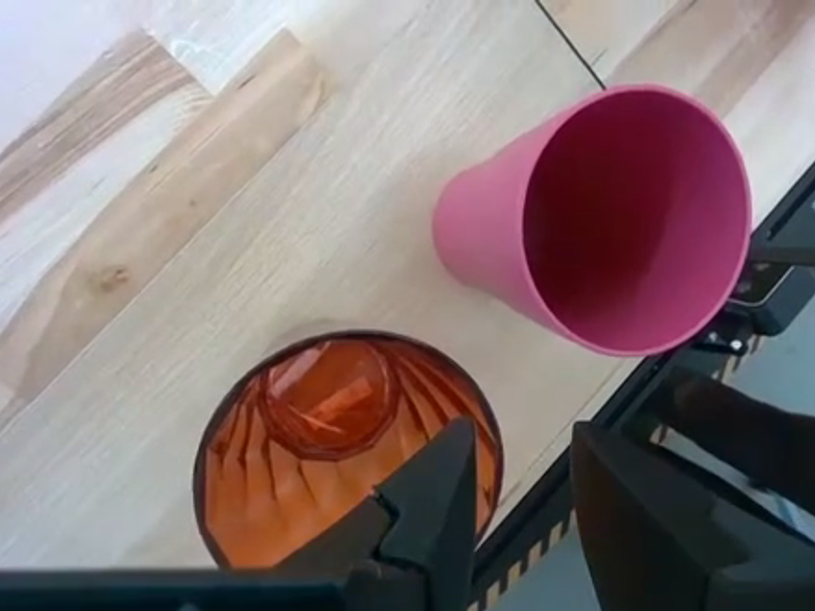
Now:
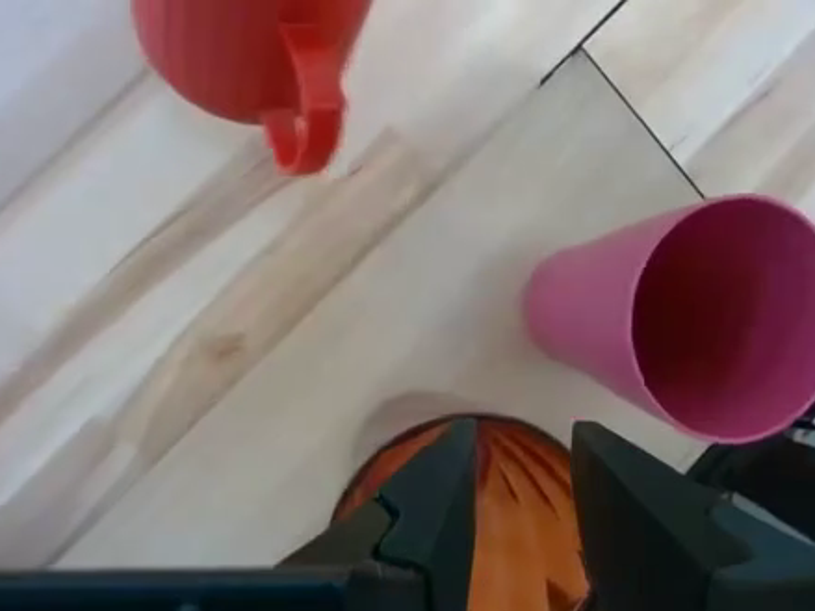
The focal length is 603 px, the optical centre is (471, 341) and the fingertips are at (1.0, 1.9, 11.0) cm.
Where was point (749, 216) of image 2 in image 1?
[650, 109]
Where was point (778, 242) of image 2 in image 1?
[683, 139]
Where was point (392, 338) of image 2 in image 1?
[291, 263]
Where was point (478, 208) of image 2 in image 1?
[383, 121]
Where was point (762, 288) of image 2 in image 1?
[669, 194]
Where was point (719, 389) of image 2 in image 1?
[626, 303]
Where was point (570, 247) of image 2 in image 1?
[479, 163]
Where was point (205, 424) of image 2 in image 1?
[83, 360]
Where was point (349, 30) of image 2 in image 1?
out of view
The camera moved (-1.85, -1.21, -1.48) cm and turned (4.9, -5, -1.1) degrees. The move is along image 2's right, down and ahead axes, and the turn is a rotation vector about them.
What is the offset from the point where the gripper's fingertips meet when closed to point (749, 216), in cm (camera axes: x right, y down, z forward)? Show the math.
In image 1: (650, 109)
Lens distortion: small
Without the rotation = (650, 109) rotated by (-4.9, 5, 1.1) degrees = (707, 164)
Shift in y = 164 − 216 = -52 px
Pixels from centre = 164 − 341 = -177 px
Depth = (focal length × move down − pixels from centre × move ahead) / shift = (603 × (-1.21) − (-177) × (-1.48)) / (-52) = (-729.63 − 261.96) / (-52) = -991.59 / (-52) = 19.1 cm
Right of the camera = (x − centre x) × depth / focal length = (749 − 471) × 19.1 / 603 = 8.8 cm
Down from the camera = (y − centre y) × depth / focal length = (216 − 341) × 19.1 / 603 = -4.0 cm
Offset = (right, down, depth) − fingertips = (8.8, -4.0, 19.1) − (1.0, 1.9, 11.0) = (7.8, -5.9, 8.1) cm
If I closed now, would that point be between the fingertips? no
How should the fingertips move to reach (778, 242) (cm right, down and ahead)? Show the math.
In image 1: (683, 139)
Lens distortion: small
Without the rotation = (683, 139) rotated by (-4.9, 5, 1.1) degrees = (741, 194)
Shift in y = 194 − 242 = -48 px
Pixels from centre = 194 − 341 = -147 px
Depth = (focal length × move down − pixels from centre × move ahead) / shift = (603 × (-1.21) − (-147) × (-1.48)) / (-48) = (-729.63 − 217.56) / (-48) = -947.19 / (-48) = 19.7 cm
Right of the camera = (x − centre x) × depth / focal length = (778 − 471) × 19.7 / 603 = 10.0 cm
Down from the camera = (y − centre y) × depth / focal length = (242 − 341) × 19.7 / 603 = -3.2 cm
Offset = (right, down, depth) − fingertips = (10.0, -3.2, 19.7) − (1.0, 1.9, 11.0) = (9.0, -5.1, 8.7) cm
If I closed now, would that point be between the fingertips? no
